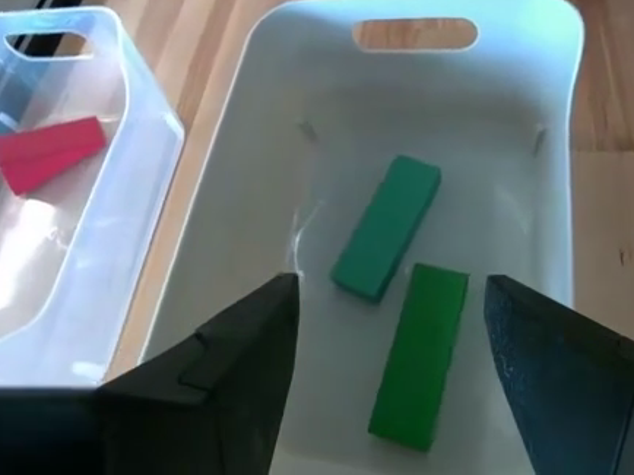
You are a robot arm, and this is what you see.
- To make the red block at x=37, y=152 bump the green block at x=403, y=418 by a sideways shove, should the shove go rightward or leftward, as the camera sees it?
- rightward
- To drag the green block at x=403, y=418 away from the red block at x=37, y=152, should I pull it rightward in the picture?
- yes
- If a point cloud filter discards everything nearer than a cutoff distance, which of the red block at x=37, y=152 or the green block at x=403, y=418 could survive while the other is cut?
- the red block
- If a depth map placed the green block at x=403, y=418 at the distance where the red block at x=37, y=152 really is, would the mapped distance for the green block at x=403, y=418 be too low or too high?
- too high
